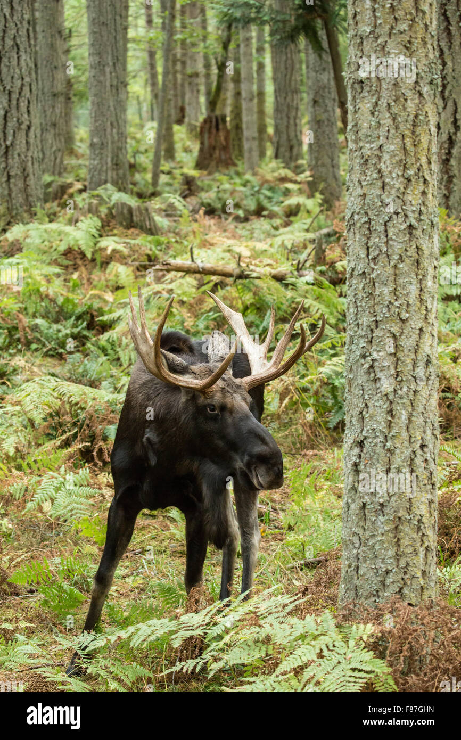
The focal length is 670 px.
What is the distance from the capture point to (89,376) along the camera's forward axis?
819 centimetres

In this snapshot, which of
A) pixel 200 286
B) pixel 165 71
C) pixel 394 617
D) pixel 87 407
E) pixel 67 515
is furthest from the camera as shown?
pixel 165 71

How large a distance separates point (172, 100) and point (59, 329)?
19345 millimetres

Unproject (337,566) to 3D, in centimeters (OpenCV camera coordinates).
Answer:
(74, 137, 468)

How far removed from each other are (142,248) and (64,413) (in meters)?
4.68

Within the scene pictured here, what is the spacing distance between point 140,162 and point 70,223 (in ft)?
32.0

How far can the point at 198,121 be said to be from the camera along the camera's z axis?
30109 millimetres

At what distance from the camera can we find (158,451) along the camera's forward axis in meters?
4.70

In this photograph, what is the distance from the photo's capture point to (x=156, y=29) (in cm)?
2167

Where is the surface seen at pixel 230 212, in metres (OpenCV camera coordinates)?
(-0.01, -3.45, 14.80)

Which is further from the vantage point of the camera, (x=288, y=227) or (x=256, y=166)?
(x=256, y=166)

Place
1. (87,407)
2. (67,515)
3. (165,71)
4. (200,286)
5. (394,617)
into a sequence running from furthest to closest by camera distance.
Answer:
(165,71) → (200,286) → (87,407) → (67,515) → (394,617)

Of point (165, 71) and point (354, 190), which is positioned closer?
point (354, 190)

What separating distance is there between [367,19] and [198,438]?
8.89 feet

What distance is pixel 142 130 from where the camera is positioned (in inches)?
1157

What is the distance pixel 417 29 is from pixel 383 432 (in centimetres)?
213

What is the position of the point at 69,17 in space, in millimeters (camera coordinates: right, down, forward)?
(-7240, -15857, 30344)

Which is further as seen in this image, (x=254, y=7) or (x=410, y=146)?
(x=254, y=7)

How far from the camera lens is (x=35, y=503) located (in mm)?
5910

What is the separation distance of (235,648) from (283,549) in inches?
83.6

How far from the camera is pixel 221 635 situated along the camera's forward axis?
4.30 meters

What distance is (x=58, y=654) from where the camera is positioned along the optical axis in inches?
185
